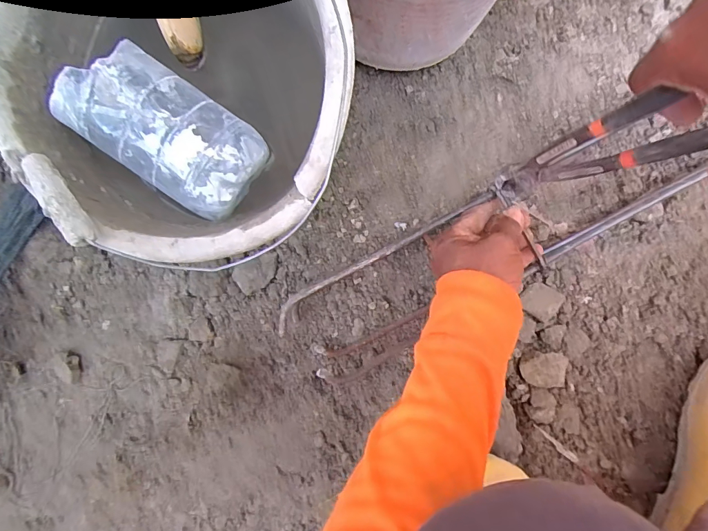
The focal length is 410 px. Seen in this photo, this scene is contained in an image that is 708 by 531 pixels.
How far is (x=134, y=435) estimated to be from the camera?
0.49 meters

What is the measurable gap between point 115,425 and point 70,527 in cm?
13.5

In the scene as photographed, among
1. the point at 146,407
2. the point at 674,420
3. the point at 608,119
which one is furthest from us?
the point at 146,407

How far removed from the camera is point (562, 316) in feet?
1.47

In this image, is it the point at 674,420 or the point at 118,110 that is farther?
the point at 674,420

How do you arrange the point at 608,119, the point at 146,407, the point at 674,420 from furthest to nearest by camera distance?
the point at 146,407 > the point at 674,420 > the point at 608,119

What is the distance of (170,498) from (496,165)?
0.55m

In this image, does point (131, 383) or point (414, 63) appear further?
point (131, 383)

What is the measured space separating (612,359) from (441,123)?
0.32 meters

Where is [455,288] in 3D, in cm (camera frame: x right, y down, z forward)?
(7.8, 1.8, 32.0)

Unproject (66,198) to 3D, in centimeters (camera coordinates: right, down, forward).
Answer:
(-20.1, -4.7, 28.8)

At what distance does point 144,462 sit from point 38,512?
0.464 ft

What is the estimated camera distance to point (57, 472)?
0.50 m

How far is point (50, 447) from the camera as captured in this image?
50.7cm

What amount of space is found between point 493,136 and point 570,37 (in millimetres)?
139

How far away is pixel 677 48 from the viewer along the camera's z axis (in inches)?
8.33

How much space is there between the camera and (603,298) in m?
0.45

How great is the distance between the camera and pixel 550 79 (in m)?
0.47

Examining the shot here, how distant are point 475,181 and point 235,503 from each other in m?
0.47

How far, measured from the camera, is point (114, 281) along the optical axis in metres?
0.50

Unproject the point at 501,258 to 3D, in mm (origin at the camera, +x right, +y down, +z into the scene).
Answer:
(116, -5, 324)

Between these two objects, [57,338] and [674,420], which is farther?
[57,338]

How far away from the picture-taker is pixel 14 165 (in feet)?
0.96
